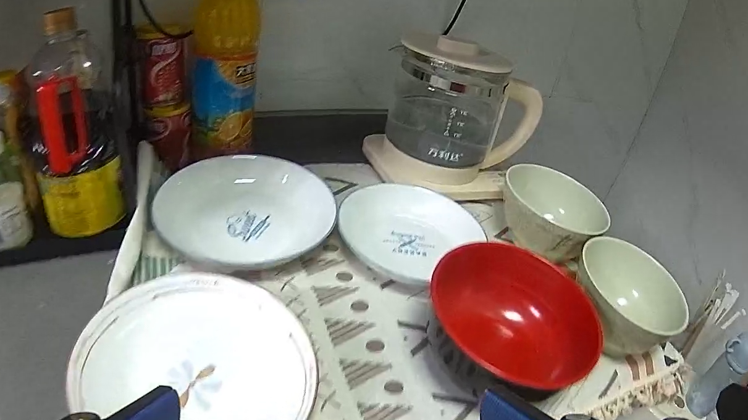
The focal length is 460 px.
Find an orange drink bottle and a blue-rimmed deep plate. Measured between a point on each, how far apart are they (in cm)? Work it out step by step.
Orange drink bottle: at (226, 66), depth ~ 47.7 cm
Blue-rimmed deep plate: at (244, 211), depth ~ 52.2 cm
Gap across the image ~ 16.6 cm
Depth gap = 52.2 - 47.7 = 4.5 cm
Total distance = sqrt(gap across the image**2 + depth gap**2) = sqrt(16.6**2 + 4.5**2) = 17.2 cm
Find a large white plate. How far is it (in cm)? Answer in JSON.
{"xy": [195, 378], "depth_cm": 35.6}
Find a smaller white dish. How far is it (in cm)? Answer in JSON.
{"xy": [408, 233], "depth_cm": 53.0}
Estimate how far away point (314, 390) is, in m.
0.33
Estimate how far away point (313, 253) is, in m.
0.49
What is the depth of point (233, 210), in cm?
51.9
